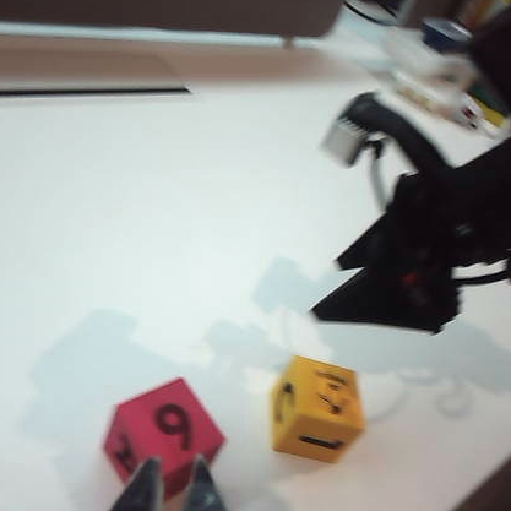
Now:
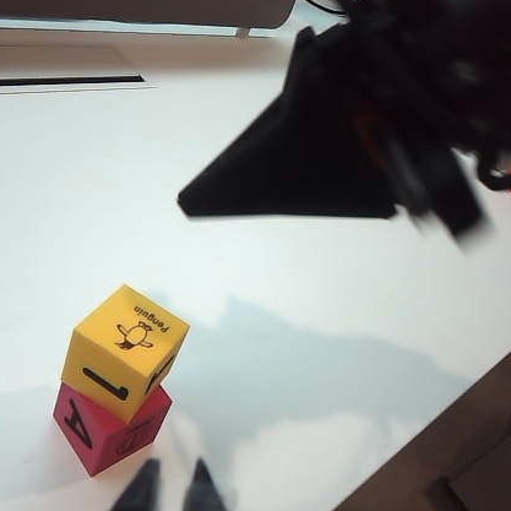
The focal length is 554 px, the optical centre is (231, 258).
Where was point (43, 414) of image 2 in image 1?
[90, 447]
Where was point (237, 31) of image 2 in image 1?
[281, 41]
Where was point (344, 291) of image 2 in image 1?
hidden
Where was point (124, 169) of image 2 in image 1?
[170, 184]
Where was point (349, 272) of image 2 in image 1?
hidden
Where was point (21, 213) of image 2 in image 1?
[68, 229]
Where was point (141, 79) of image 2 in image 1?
[187, 90]
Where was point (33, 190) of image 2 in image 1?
[80, 205]
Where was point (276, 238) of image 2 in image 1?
[325, 258]
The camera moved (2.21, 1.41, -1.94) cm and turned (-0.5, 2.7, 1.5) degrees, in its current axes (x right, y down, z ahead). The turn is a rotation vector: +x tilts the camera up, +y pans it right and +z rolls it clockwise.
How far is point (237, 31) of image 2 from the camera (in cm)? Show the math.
Same point in image 1: (281, 41)
Lens distortion: small
Without the rotation = (281, 41) rotated by (0.5, -2.7, -1.5) degrees = (249, 35)
Shift in x = 249 - 237 = 12 px
Pixels from centre = 249 - 231 = 18 px
Depth = (focal length * move right - pixels from centre * move ahead) / shift = (554 * 2.21 - 18 * (-1.94)) / 12 = (1224.34 - (-34.92)) / 12 = 1259.26 / 12 = 104.9 cm
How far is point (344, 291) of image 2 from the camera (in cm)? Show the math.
Same point in image 1: hidden, so can't triangulate
Depth ~ 58.7 cm
